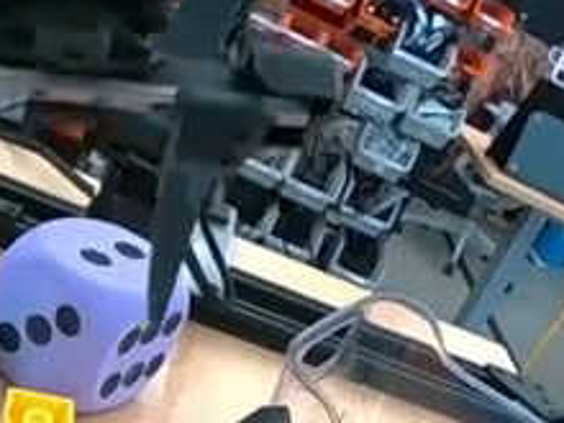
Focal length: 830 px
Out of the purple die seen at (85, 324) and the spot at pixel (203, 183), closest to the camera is the spot at pixel (203, 183).
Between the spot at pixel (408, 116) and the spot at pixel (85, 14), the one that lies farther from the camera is the spot at pixel (408, 116).
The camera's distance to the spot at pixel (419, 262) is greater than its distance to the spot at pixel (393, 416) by 299.9 centimetres.
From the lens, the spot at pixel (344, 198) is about 225.0 centimetres away.
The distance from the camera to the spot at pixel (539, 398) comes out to 67.2 centimetres.
